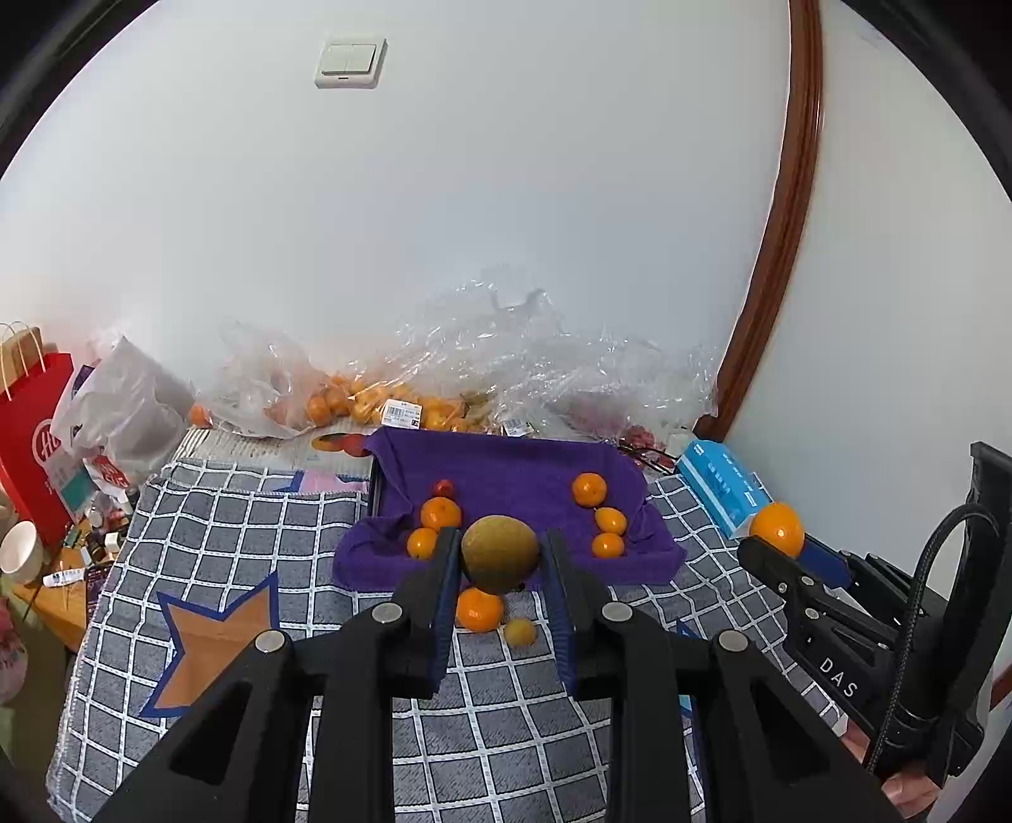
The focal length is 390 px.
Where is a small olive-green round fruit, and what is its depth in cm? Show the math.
Location: (500, 549)
Endpoints: (470, 580), (526, 524)
Span in the image = √((526 − 470)² + (580 − 524)²) = 79 px
Physical span ≈ 2.4 cm
Depth = focal length × physical span ÷ span in the image = 390 × 2.4 ÷ 79 = 11.8 cm
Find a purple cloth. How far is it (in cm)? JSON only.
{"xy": [500, 475], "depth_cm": 48.9}
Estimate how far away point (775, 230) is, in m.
0.539
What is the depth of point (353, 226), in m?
0.449
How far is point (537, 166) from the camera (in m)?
0.452
